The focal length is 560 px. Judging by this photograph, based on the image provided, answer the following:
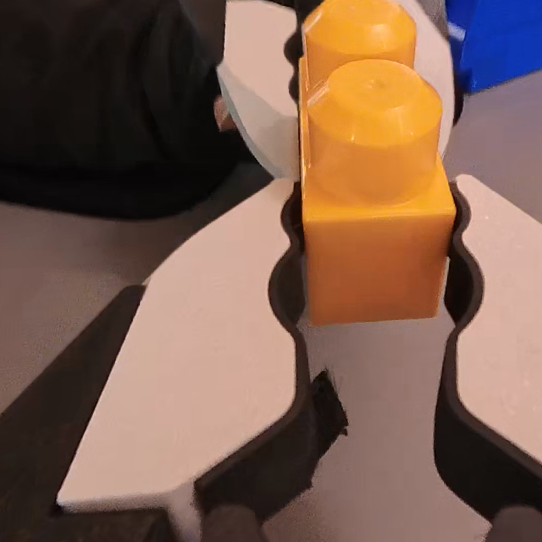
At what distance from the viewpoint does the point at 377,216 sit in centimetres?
10.7

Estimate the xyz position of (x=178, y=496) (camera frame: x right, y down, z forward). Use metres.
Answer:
(-0.009, 0.025, 0.068)

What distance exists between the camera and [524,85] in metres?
0.41

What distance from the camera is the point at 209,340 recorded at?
0.09m

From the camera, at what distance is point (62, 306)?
31.9 cm

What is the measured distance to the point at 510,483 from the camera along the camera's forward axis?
0.07 m

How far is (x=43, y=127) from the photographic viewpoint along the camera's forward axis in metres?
0.36

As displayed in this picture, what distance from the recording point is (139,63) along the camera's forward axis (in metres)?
0.34

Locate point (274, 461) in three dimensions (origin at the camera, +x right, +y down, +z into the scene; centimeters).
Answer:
(0.2, 2.3, 7.4)

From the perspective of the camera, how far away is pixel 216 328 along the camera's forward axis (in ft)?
0.29

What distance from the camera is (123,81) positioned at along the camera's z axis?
33.9 centimetres
